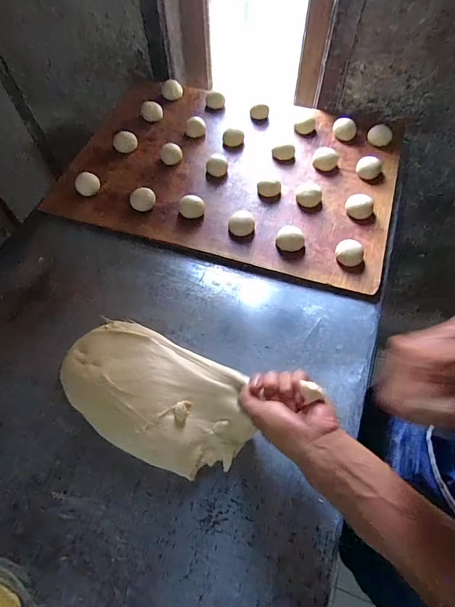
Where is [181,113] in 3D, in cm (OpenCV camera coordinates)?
(-10.2, -41.7, 78.4)

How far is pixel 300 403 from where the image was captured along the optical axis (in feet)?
1.234

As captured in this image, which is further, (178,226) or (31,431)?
(178,226)

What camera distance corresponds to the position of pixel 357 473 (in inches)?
12.94

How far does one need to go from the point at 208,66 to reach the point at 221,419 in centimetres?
83.3

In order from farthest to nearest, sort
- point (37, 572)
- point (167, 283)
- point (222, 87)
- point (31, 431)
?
point (222, 87)
point (167, 283)
point (31, 431)
point (37, 572)

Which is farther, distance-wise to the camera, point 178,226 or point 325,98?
point 325,98

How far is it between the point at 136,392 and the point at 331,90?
0.697m

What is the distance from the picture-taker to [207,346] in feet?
1.678

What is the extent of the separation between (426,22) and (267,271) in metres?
0.496

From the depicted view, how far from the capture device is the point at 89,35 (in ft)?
2.615

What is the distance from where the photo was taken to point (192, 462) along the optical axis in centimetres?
42.5

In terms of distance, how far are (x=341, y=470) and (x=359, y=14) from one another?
747 mm

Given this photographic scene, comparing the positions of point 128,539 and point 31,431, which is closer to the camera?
point 128,539

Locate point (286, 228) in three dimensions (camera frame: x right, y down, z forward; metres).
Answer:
(0.095, -0.121, 0.574)

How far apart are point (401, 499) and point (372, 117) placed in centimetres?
72.2

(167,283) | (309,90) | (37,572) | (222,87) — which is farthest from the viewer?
(222,87)

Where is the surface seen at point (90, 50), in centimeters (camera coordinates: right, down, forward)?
(-31.8, -58.7, 82.5)

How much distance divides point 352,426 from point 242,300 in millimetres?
233

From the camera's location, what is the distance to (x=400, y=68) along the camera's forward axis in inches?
25.95

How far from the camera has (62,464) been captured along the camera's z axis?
445 mm

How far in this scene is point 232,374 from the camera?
1.444ft

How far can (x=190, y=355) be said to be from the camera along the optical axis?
486 millimetres
